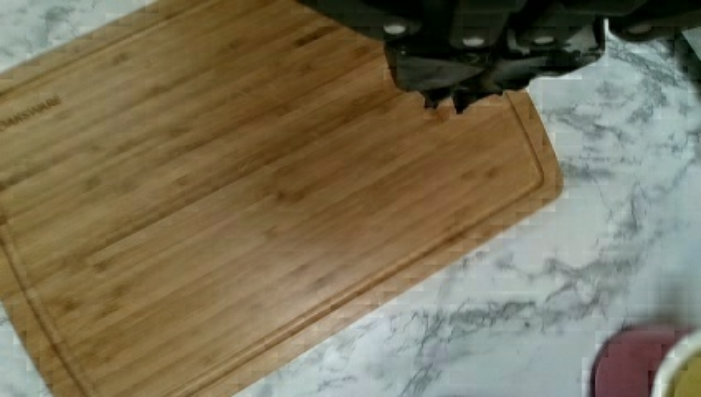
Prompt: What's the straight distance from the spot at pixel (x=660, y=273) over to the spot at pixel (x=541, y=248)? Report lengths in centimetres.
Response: 10.4 cm

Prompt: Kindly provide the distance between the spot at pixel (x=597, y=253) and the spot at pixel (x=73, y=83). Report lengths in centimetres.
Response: 43.7 cm

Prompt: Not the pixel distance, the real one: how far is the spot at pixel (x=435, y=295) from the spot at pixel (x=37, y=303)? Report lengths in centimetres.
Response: 29.1 cm

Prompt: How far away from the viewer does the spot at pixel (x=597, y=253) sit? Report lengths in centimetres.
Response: 41.9 cm

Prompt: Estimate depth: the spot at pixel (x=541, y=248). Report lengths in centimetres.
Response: 41.4 cm

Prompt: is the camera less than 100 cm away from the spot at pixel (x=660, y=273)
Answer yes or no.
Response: yes

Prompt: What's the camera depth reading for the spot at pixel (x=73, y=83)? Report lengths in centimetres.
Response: 39.4 cm

